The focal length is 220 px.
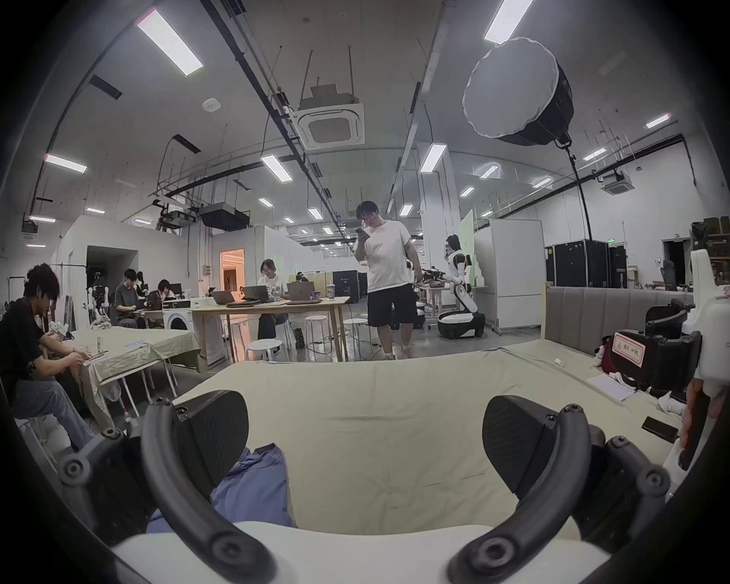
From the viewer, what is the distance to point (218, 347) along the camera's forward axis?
92.53 inches

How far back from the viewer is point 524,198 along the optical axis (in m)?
6.26

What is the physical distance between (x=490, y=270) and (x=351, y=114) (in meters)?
3.16

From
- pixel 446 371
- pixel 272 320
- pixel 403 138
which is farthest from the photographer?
pixel 403 138

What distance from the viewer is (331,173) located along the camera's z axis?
272.19 inches

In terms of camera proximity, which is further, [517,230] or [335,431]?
[517,230]

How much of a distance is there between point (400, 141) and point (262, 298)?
19.093ft

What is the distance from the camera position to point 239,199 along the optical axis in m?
6.74

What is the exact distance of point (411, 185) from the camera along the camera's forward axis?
6843mm

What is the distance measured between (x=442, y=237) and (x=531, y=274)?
10.821ft

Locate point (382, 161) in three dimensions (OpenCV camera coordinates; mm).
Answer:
(560, -4314, 6290)

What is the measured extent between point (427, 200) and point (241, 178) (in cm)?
638.6

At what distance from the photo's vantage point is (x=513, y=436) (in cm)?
6.6

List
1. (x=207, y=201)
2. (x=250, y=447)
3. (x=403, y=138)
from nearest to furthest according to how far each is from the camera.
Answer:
1. (x=250, y=447)
2. (x=403, y=138)
3. (x=207, y=201)

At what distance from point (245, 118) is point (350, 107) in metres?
3.23

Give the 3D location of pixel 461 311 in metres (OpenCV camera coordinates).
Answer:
(1.483, 0.297, 3.128)

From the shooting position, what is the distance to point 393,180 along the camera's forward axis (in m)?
7.20

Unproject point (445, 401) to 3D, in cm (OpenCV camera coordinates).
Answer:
(28.3, 38.7, 67.4)

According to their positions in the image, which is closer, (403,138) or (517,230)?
(517,230)

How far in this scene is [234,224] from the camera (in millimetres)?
6111

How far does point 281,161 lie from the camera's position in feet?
12.54

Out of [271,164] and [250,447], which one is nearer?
[250,447]

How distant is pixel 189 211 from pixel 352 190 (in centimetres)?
604.1
